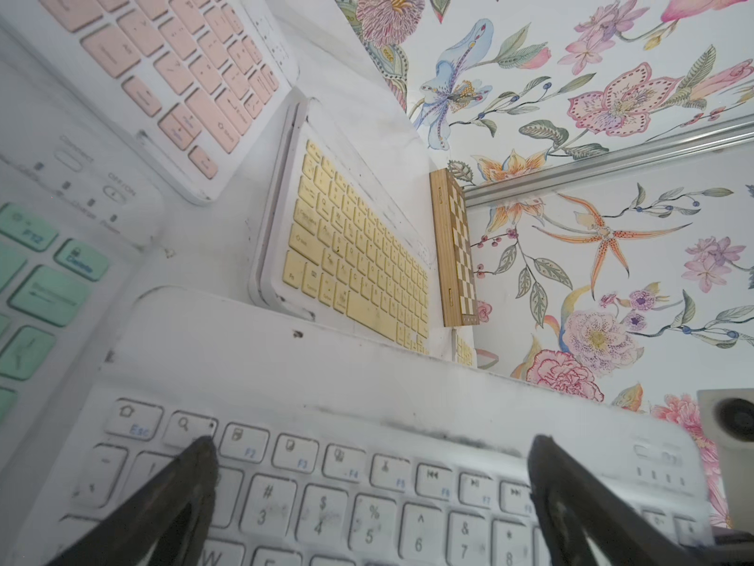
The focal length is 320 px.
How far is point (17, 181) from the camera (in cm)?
10.1
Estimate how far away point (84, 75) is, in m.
0.12
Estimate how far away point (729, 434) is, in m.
0.18
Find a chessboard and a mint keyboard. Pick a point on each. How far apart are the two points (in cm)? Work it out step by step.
Chessboard: pixel (450, 211), depth ≈ 50.6 cm
Mint keyboard: pixel (7, 258), depth ≈ 9.7 cm
Gap across the image ≈ 25.0 cm
Depth gap = 50.6 - 9.7 = 40.9 cm
Total distance = sqrt(gap across the image^2 + depth gap^2) = sqrt(25.0^2 + 40.9^2) = 47.9 cm
